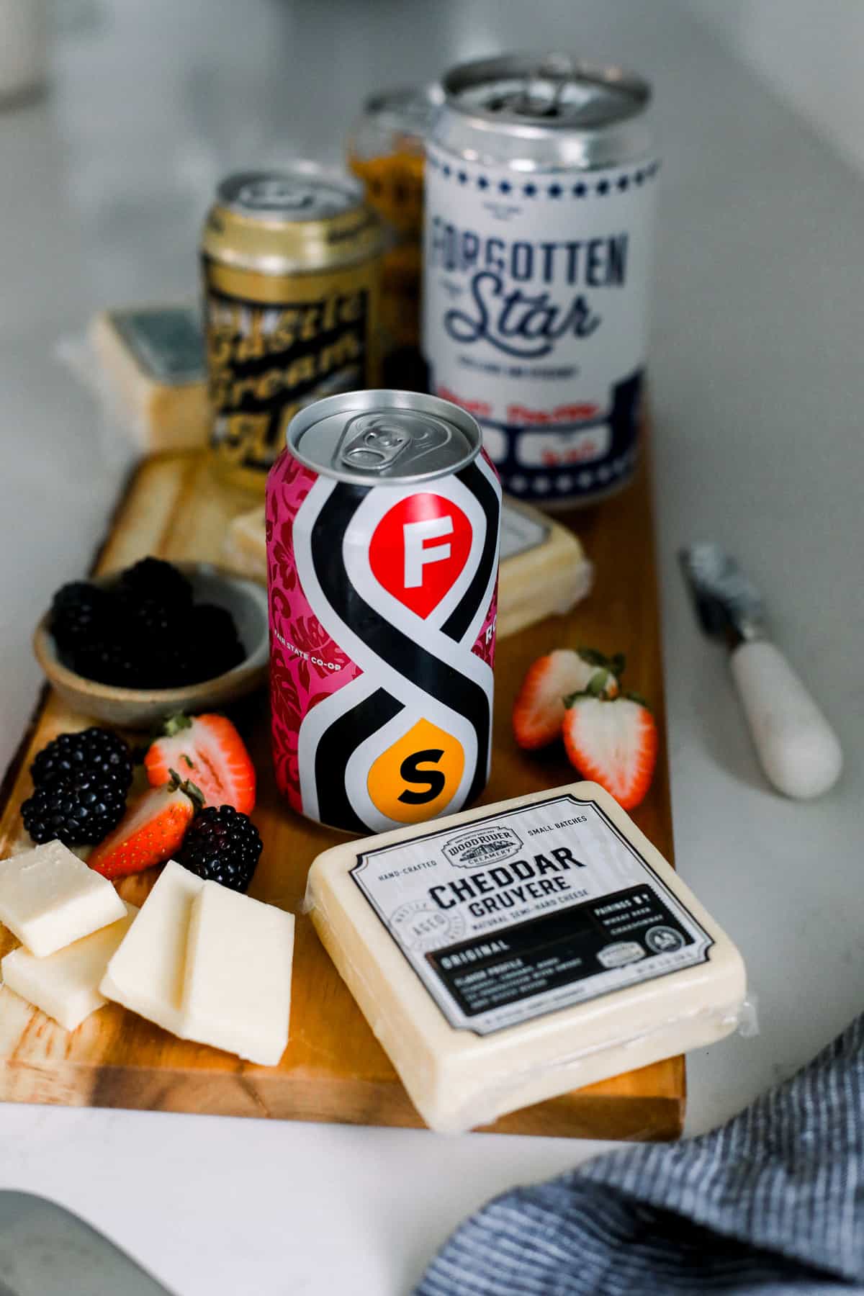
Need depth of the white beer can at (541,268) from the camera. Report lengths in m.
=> Roughly 0.752 metres from the viewpoint.
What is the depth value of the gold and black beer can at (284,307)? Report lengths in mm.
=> Somewhere near 781 millimetres.
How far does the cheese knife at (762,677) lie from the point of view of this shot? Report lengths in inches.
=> Looks like 27.6 inches.
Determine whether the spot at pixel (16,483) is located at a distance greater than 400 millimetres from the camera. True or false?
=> true
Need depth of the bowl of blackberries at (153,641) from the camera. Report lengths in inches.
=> 26.8 inches or so.
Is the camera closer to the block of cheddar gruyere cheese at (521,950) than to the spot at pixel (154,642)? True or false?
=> true
